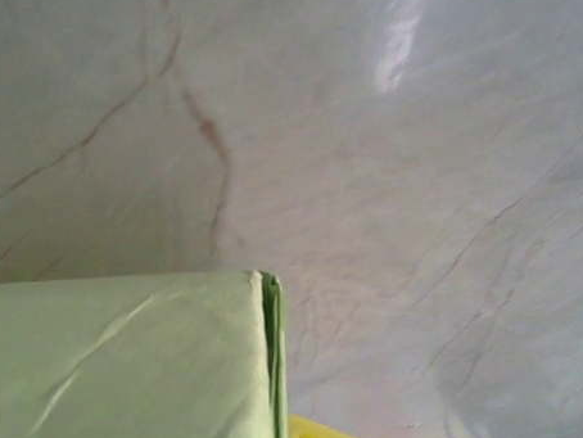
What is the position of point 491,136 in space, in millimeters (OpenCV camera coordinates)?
(29, -12, 78)

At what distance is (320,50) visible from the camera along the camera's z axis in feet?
0.194

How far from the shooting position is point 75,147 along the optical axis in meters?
0.060

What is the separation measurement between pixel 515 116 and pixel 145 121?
52 mm

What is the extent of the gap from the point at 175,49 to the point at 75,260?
38 millimetres

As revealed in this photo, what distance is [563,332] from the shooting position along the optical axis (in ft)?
0.484

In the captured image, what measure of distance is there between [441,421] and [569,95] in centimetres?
15.2

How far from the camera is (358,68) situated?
0.062 meters

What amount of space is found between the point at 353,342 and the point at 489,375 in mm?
68

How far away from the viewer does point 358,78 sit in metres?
0.064

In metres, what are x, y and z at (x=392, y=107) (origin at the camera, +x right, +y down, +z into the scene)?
(0.013, -0.015, 0.068)

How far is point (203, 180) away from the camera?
7.0 centimetres

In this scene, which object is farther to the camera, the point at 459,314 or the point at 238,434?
the point at 459,314

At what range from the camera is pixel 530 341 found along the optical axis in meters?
0.147

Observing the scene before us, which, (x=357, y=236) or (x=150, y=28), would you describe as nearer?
(x=150, y=28)

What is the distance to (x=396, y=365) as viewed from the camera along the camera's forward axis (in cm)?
13.8

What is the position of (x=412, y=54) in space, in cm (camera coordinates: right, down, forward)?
(1.4, -2.0, 6.3)

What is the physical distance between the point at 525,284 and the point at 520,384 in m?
0.078

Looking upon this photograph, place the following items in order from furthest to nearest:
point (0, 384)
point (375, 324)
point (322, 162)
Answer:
point (375, 324) → point (322, 162) → point (0, 384)

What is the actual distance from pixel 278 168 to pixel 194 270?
0.081 feet

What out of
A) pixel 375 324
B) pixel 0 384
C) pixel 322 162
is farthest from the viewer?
pixel 375 324

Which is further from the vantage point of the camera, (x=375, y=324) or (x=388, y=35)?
(x=375, y=324)

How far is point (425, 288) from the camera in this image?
0.108 metres
